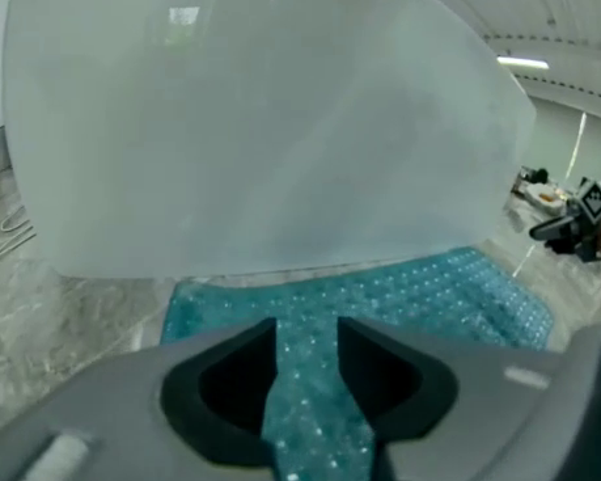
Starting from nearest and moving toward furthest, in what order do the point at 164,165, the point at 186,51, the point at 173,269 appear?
the point at 186,51 → the point at 164,165 → the point at 173,269

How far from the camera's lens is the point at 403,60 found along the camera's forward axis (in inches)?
10.34

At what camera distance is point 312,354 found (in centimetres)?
31.0

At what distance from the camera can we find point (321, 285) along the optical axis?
0.45m

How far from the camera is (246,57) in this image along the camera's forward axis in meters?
0.21

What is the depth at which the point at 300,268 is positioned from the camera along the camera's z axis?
47.2 centimetres

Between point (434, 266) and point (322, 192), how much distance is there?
487mm

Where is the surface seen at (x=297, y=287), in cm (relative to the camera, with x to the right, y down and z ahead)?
(-0.6, 10.4, 43.2)

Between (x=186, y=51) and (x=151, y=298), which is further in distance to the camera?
(x=151, y=298)

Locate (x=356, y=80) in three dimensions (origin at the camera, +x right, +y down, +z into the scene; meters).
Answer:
(0.098, -0.274, 0.272)

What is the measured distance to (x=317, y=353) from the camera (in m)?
0.31

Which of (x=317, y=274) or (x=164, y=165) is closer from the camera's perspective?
(x=164, y=165)

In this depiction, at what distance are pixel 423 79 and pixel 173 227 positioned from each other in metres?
0.58

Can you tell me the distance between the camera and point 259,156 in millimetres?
308

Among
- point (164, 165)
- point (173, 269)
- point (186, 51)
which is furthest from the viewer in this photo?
point (173, 269)

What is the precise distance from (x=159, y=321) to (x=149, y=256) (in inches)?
5.18

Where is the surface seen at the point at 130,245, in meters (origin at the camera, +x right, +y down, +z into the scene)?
(-0.336, 0.017, 0.322)

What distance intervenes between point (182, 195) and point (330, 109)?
0.972 feet

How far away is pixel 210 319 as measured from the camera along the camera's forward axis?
32.4cm

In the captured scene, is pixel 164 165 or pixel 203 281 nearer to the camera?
pixel 164 165

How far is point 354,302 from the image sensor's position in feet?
1.39

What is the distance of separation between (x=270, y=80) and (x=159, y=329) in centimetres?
46.1

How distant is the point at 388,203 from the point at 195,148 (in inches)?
16.44
